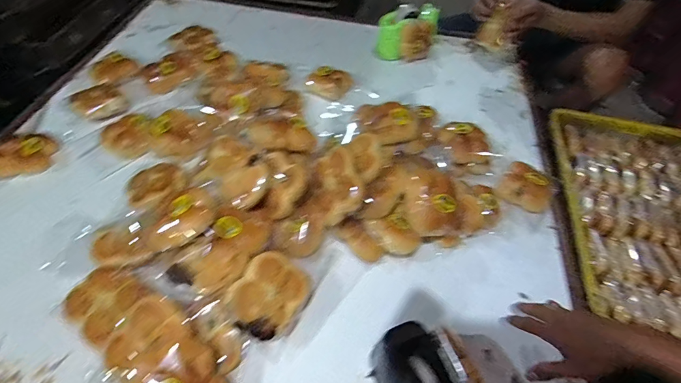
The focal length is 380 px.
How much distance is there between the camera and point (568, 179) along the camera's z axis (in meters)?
0.884

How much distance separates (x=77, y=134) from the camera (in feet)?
2.715

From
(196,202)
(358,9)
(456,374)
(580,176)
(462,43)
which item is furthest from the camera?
(358,9)

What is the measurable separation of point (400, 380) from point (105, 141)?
0.742m

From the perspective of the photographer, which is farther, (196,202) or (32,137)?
(32,137)

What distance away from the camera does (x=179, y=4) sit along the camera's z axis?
1.223 metres

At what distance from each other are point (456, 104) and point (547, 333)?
68.9cm

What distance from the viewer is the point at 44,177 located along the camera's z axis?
2.522 feet

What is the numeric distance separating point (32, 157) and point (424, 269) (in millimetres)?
819

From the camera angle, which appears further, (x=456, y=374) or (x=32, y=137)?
(x=32, y=137)

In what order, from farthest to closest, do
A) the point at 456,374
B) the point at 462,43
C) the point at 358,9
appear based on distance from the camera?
the point at 358,9 > the point at 462,43 > the point at 456,374

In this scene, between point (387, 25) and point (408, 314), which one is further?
point (387, 25)

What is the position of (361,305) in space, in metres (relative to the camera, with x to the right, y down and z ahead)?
(0.035, 0.196, 0.654)

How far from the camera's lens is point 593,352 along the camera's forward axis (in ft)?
1.553

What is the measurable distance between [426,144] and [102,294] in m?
0.646

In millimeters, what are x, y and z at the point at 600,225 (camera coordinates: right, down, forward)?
(573, 74, 842)

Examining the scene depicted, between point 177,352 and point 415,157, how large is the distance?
55.9 cm

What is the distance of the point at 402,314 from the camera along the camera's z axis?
651mm

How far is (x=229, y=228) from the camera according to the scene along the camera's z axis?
0.608 meters

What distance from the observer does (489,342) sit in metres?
0.632

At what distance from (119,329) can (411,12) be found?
1030 millimetres

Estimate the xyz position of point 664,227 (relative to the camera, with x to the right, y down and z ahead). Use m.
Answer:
(0.727, 0.081, 0.858)

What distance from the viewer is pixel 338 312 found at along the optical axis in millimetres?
643
